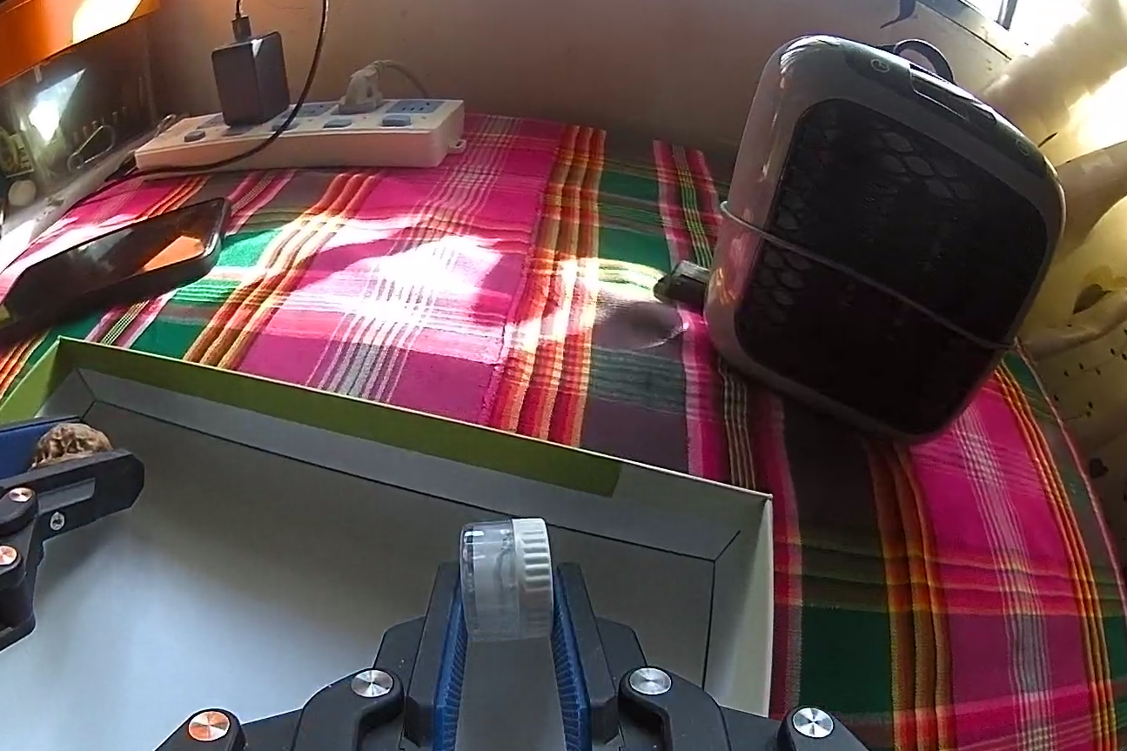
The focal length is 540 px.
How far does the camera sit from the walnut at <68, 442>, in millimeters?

123

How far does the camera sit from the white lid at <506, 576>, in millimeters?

104

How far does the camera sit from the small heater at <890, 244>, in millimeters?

122

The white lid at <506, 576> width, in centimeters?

1.8

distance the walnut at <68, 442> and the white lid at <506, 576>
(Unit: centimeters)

13.7

